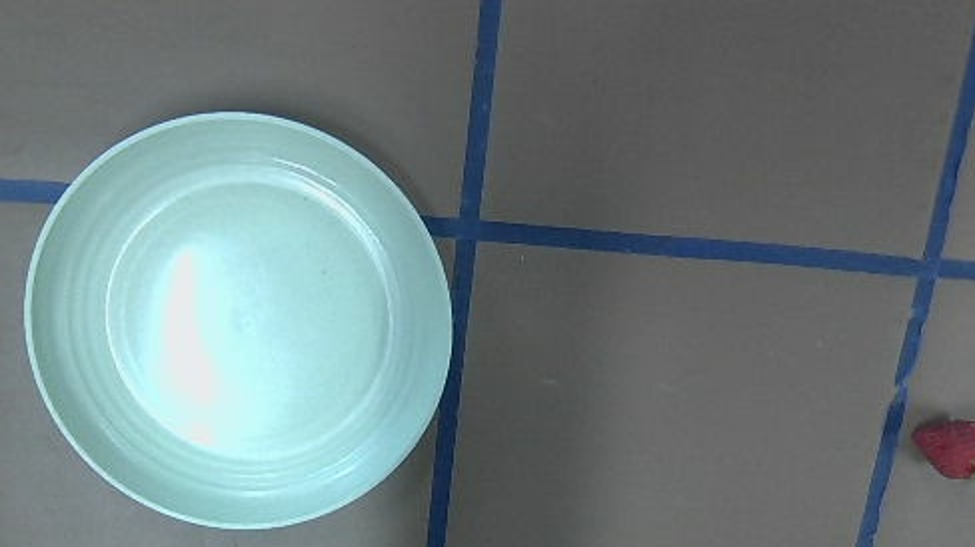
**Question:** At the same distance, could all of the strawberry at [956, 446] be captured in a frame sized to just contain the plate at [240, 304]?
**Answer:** Yes

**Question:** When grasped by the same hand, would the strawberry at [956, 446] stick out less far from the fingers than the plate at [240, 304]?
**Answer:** Yes

